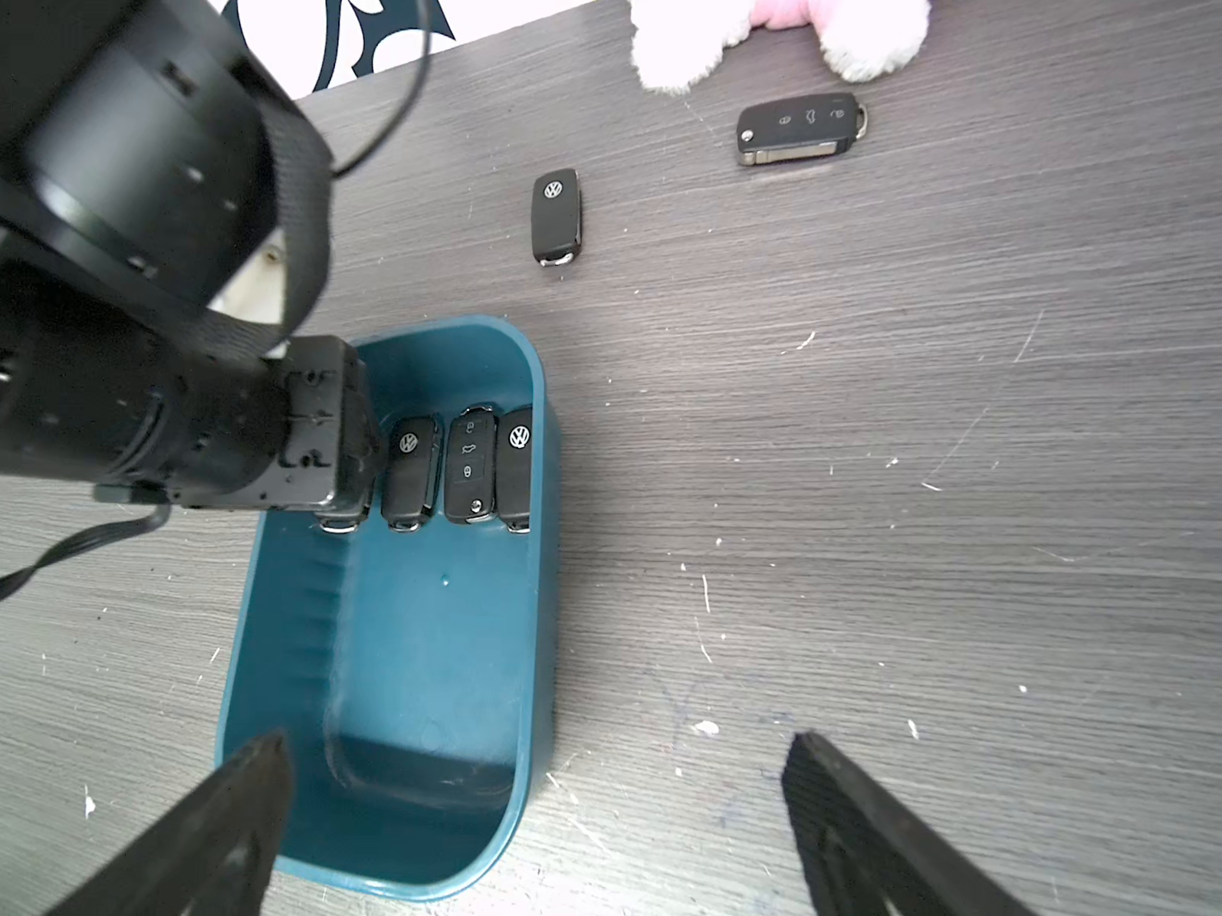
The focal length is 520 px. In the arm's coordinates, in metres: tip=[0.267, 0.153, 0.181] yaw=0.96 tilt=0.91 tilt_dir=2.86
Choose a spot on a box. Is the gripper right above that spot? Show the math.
Box: pixel (429, 645)
Where the gripper would land: (694, 712)
Offset right in the image: about -0.146 m
Offset up in the image: about 0.031 m
Image right, in the arm's axes = (cos(yaw), sin(yaw)) = (cos(0.96), sin(0.96)) = (0.574, 0.819)
Image up, in the arm's axes = (-sin(yaw), cos(yaw)) = (-0.819, 0.574)
Move = offset right * image right + offset up * image up = -0.146 * (0.574, 0.819) + 0.031 * (-0.819, 0.574) = (-0.109, -0.102) m
New position = tip + move = (0.267, 0.153) + (-0.109, -0.102) = (0.158, 0.051) m
Length of the move = sqrt((-0.109)^2 + (-0.102)^2) = 0.149 m
Lined up (within 0.02 m)? 0.149 >= 0.02, so no
